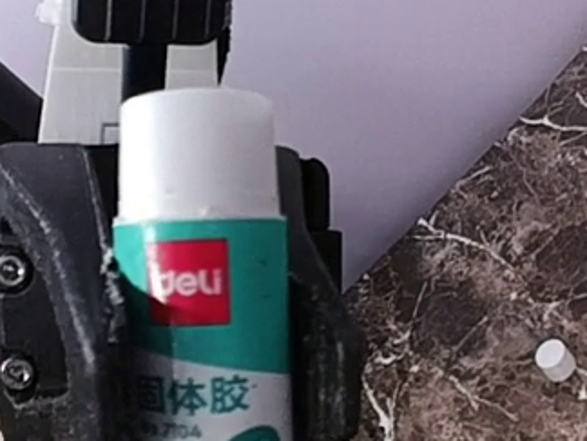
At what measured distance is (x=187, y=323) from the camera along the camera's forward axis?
7.1 cm

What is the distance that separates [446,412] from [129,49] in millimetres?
412

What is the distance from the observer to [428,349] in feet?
1.75

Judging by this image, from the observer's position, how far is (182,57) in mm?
152

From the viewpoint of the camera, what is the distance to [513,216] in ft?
1.85

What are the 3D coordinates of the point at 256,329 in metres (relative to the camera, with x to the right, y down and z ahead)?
(-0.004, 0.013, 0.073)

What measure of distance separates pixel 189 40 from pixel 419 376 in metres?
0.44

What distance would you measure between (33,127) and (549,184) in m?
0.49

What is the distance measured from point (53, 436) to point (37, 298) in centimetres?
2.8

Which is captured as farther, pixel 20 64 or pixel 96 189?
pixel 20 64

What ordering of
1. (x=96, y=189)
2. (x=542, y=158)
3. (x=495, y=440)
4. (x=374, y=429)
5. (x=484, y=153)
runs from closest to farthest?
1. (x=96, y=189)
2. (x=495, y=440)
3. (x=374, y=429)
4. (x=542, y=158)
5. (x=484, y=153)

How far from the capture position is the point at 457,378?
19.11 inches

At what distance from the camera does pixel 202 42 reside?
13.8cm

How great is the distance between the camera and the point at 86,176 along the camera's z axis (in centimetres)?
10.7

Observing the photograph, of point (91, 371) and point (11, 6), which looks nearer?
point (91, 371)

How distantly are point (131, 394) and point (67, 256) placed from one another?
0.02 m

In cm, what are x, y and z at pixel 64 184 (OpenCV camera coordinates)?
(-4.0, -0.6, 10.3)

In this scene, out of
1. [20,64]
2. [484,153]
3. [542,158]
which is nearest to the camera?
[20,64]

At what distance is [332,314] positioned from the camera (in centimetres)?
7.9

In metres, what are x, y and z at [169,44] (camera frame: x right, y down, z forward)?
(-0.031, -0.044, 0.148)

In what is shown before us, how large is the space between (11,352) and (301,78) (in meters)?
0.54

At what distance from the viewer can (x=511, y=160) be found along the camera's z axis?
2.035 ft

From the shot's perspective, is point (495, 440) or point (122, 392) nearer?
point (122, 392)
